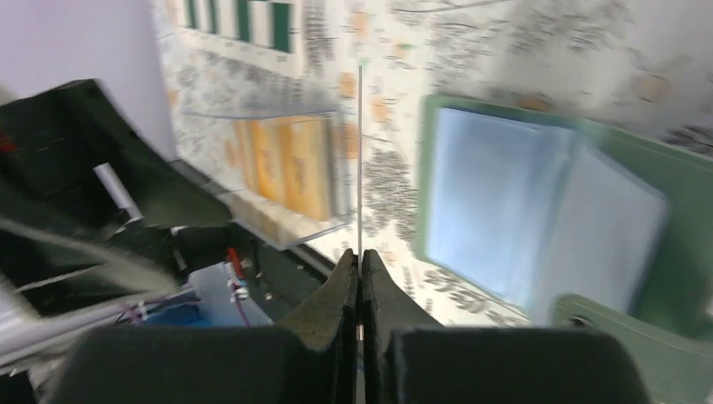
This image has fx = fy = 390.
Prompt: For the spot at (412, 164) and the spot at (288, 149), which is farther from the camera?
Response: the spot at (288, 149)

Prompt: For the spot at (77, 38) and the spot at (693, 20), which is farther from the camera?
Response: the spot at (77, 38)

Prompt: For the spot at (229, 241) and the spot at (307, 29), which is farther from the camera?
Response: the spot at (229, 241)

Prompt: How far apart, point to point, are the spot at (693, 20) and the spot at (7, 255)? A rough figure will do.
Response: 30 cm

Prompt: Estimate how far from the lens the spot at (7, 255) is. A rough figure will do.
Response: 19 cm

